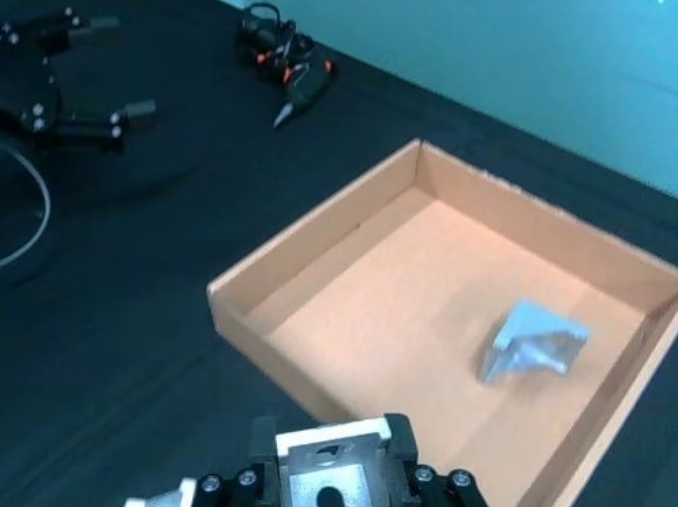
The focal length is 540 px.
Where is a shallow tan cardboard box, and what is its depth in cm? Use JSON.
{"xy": [370, 307], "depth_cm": 34.1}
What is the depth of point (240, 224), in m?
0.40
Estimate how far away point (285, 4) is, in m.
1.00
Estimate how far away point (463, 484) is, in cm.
13.5
